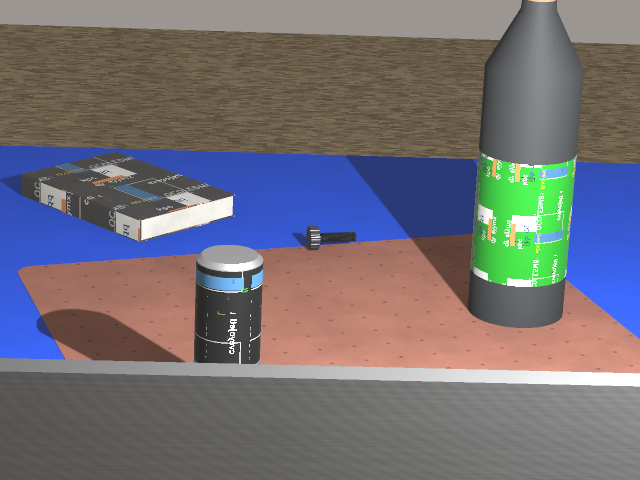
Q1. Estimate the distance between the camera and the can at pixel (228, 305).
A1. 1.62 meters or so.

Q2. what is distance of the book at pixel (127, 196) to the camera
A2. Roughly 2.11 meters from the viewpoint.

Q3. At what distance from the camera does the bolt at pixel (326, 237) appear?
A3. It's 2.05 meters away.

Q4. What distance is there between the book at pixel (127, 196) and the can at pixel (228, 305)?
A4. Just about 0.52 meters.

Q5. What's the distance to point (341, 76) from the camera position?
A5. Roughly 5.99 meters.

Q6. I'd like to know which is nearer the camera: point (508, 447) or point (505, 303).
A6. The nearer one is point (508, 447).

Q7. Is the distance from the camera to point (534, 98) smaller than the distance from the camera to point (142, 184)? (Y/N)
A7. Y

